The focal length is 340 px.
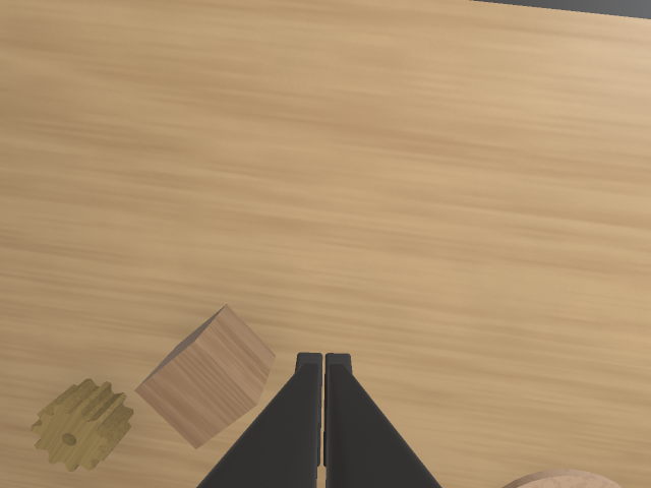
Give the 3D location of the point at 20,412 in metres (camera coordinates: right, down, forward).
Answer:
(-0.174, 0.096, 0.193)

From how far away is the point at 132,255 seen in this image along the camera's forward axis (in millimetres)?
167

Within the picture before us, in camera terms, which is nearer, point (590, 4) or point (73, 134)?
point (590, 4)

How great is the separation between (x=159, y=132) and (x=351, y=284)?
4.43 inches

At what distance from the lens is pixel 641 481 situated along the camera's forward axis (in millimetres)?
178

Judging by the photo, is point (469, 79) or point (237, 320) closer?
point (469, 79)

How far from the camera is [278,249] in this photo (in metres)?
0.161

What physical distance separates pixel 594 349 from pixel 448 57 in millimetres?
152

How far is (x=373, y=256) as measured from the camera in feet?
0.522

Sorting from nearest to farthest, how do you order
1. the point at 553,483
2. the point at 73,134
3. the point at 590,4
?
1. the point at 590,4
2. the point at 73,134
3. the point at 553,483

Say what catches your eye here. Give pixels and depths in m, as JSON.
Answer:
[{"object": "cube", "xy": [210, 377], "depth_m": 0.137}, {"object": "gear", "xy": [82, 425], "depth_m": 0.166}]

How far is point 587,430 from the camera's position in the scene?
6.82 inches

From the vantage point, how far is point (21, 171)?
0.526ft

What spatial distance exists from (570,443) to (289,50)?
9.29 inches

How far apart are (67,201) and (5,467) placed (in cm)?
17.4

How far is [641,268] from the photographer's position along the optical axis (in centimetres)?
15.3

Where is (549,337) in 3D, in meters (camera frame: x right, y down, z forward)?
(0.108, 0.045, 0.163)

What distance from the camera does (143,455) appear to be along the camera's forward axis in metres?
0.194
